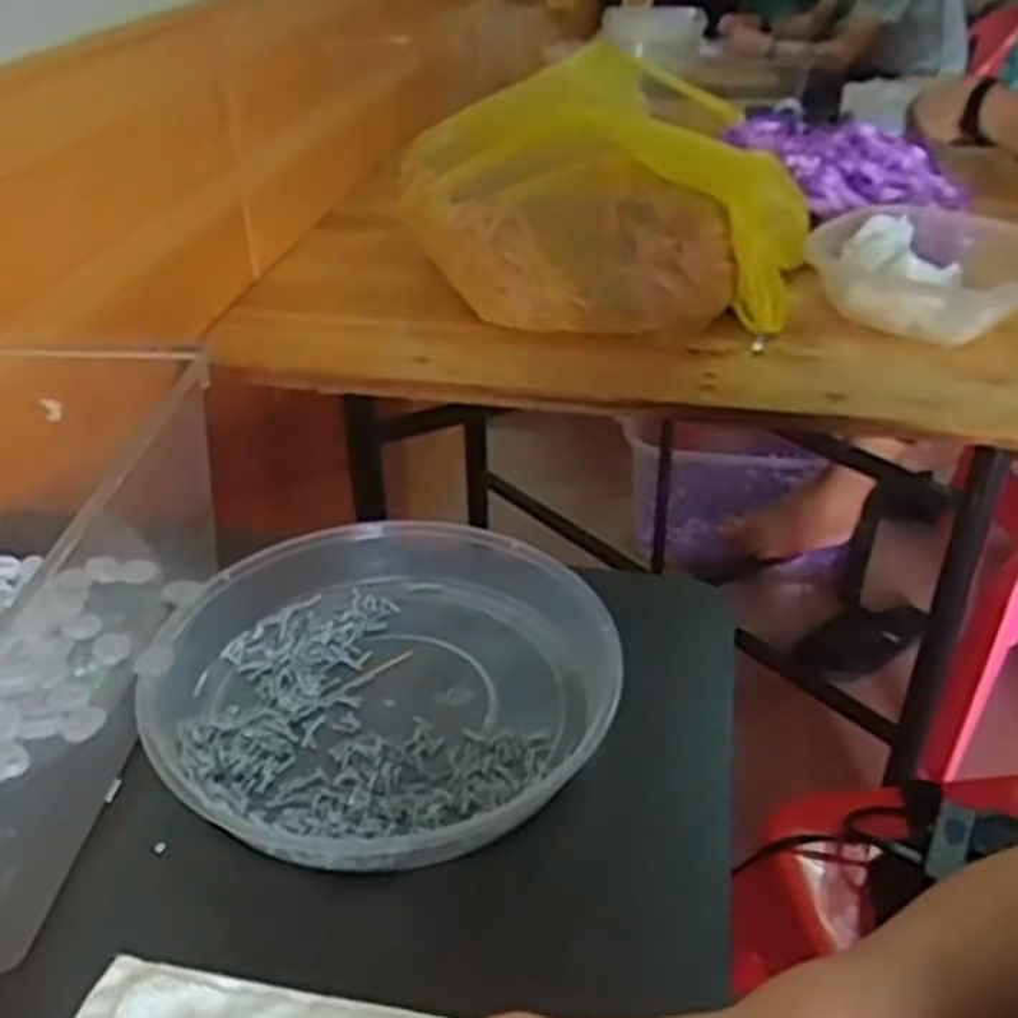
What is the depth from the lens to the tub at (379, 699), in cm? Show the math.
Opposite edges: (136, 696), (621, 696)
Physical span across the view ≈ 24.9 cm
Apparent span = 621 − 136 = 485 px
Focal length ≈ 1020 px
Depth = focal length × physical span / apparent span = 1020 × 24.9 / 485 = 52.4 cm
